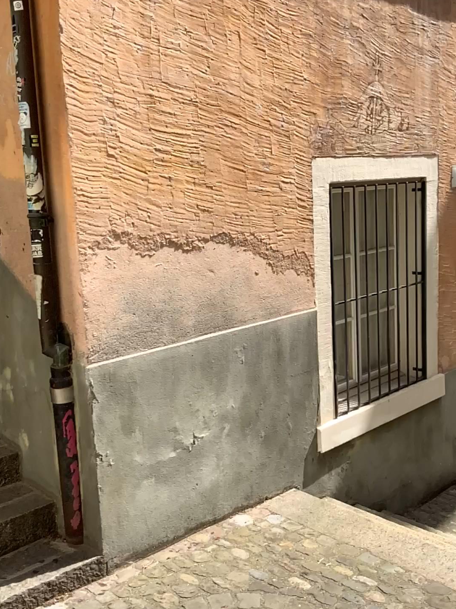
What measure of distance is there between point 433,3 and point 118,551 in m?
3.92

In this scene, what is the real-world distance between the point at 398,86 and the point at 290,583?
308 cm

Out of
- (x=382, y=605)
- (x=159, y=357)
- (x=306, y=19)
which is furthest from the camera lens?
(x=306, y=19)

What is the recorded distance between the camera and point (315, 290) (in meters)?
3.91

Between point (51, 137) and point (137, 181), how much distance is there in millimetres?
408

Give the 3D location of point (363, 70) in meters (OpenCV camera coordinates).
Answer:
(0.82, -1.42, 4.05)

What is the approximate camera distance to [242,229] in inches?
137

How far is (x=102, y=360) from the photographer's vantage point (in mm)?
2966

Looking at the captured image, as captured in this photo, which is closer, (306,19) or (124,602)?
(124,602)

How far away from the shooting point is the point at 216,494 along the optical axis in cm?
355

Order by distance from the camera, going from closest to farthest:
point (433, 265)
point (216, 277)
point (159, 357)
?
point (159, 357) < point (216, 277) < point (433, 265)

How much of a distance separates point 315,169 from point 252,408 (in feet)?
4.56

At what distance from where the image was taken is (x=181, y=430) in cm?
335

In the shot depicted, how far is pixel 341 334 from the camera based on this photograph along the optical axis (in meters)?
4.59

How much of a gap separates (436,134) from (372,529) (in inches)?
110

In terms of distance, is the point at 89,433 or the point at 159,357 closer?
the point at 89,433

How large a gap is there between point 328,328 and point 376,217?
3.51ft

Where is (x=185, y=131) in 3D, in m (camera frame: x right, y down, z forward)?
(-0.20, -0.81, 3.17)

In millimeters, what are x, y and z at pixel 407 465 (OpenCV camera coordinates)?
(1288, 1152, 4840)

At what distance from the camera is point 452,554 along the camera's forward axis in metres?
3.02

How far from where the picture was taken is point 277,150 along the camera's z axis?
3.61m

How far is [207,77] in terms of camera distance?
3.22m
